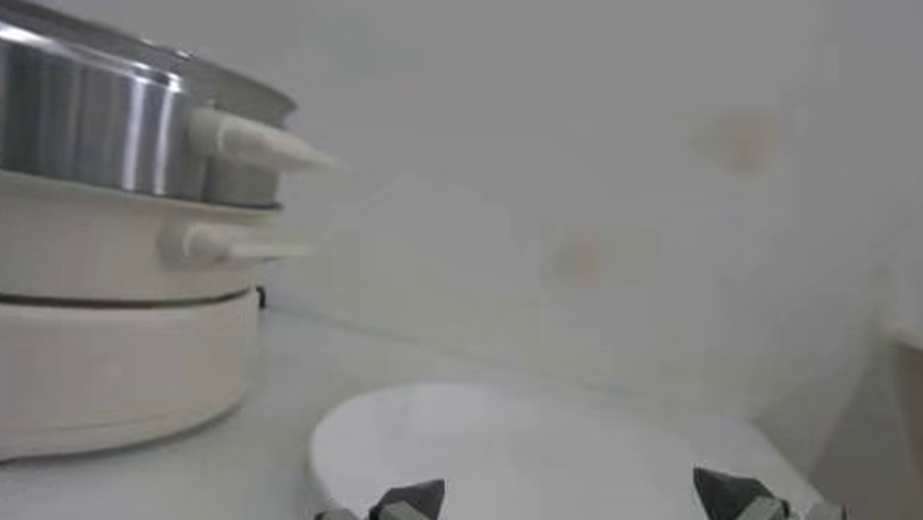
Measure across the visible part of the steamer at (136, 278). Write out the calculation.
True size: about 21.7 cm
Edge pixels: (136, 38), (136, 442)
Size in the image = 442 - 38 = 404 px
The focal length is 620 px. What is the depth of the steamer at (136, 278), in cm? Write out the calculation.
Distance from the camera = focal length * true size / size in the image = 620 * 21.7 / 404 = 33.3 cm
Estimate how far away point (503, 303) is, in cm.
74.0
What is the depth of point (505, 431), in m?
0.52
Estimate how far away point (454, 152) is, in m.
0.71
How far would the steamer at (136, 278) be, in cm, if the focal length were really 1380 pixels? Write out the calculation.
Distance from the camera = focal length * true size / size in the image = 1380 * 21.7 / 404 = 74.1 cm
